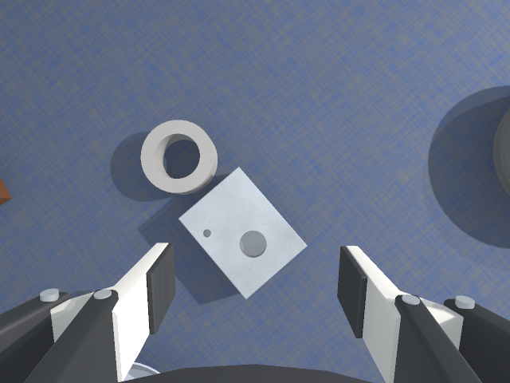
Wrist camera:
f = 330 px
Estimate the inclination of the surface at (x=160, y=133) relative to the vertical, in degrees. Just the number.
89

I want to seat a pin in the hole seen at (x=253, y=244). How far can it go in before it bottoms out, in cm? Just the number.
1.1

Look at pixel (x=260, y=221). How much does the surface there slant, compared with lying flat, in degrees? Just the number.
0

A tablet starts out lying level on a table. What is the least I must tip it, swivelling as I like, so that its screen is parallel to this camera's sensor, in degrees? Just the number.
4

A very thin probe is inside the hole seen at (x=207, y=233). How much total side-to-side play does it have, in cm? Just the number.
0.5

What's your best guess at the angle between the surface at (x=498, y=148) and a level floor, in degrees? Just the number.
72

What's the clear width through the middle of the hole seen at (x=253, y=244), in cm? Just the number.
1.8

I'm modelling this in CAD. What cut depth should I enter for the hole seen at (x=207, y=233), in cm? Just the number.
0.7

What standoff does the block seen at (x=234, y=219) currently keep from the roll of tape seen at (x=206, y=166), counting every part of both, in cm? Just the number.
0.9

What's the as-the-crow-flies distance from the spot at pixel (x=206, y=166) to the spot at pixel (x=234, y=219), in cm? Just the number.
4.3

